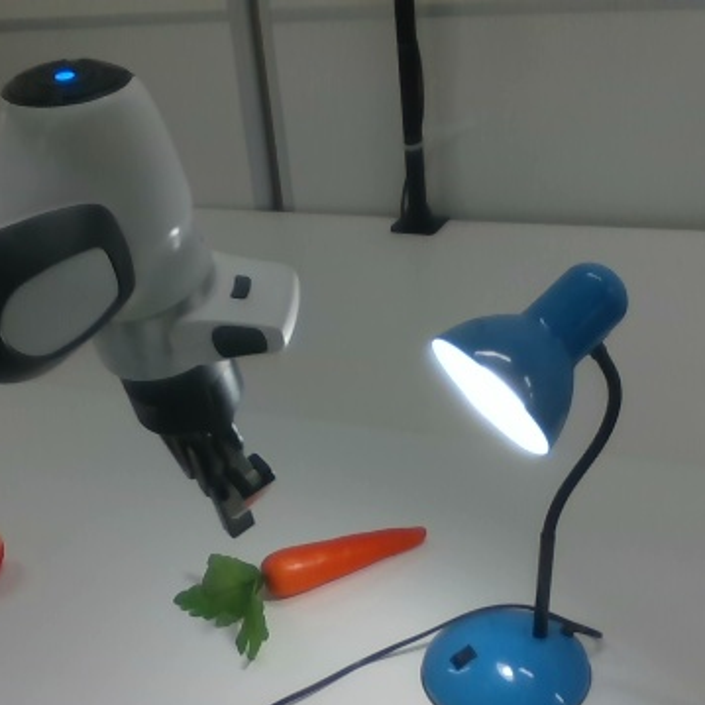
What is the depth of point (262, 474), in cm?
77.7
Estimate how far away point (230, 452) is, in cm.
77.8
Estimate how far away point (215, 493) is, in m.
0.83
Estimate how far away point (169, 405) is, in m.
0.74
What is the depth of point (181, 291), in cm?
68.8
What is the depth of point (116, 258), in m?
0.64
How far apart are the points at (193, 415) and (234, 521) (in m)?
0.13
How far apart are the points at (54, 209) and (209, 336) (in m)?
0.13
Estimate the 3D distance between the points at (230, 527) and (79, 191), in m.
0.32
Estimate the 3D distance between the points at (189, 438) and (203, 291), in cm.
13.4
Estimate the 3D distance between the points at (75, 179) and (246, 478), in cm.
23.8
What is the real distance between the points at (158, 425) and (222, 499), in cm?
8.8
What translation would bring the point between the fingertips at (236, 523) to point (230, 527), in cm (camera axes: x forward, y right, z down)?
-1.3, -0.4, 0.2
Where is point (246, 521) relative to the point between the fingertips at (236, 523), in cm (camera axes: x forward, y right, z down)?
-1.6, 0.8, -0.2
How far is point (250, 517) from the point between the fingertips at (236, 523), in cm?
2.0
